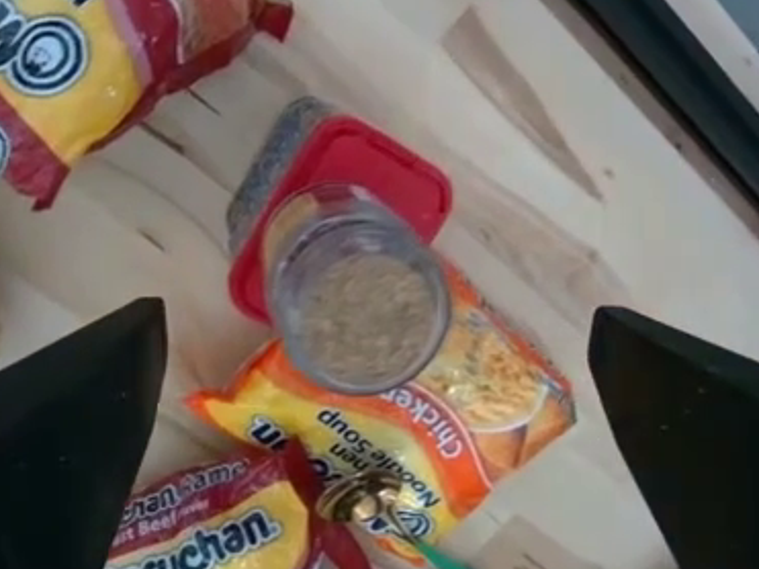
**Is the orange ramen packet at pixel (475, 387) on the gripper's right or left side?**
right

**Tell me whether the jaws would still fall short of the jar at pixel (352, 281) once pushed 0.64 inches along their axis. Return a boolean.**
True

